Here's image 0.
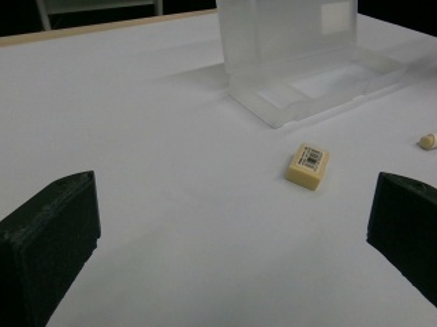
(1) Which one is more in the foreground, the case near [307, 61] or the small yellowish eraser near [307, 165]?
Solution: the small yellowish eraser
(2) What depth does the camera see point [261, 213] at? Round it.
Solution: 19 centimetres
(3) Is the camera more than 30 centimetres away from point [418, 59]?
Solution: yes
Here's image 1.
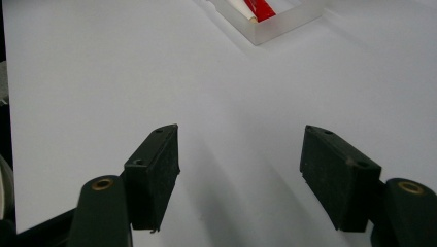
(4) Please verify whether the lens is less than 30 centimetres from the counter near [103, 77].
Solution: yes
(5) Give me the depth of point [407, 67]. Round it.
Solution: 15 centimetres
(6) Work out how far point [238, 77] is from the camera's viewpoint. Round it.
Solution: 16 centimetres
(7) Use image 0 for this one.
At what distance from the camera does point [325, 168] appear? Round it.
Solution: 21 centimetres
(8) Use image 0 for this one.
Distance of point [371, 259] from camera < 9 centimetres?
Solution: no
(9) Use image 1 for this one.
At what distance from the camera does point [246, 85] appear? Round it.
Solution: 16 centimetres
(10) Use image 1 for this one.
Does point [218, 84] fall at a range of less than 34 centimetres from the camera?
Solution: yes
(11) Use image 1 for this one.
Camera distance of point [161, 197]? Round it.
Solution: 7 centimetres
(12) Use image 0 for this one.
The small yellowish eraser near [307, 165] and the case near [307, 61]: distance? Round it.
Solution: 19 centimetres
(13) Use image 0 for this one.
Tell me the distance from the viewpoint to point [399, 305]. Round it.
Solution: 15 centimetres
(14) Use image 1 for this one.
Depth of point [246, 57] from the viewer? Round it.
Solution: 17 centimetres
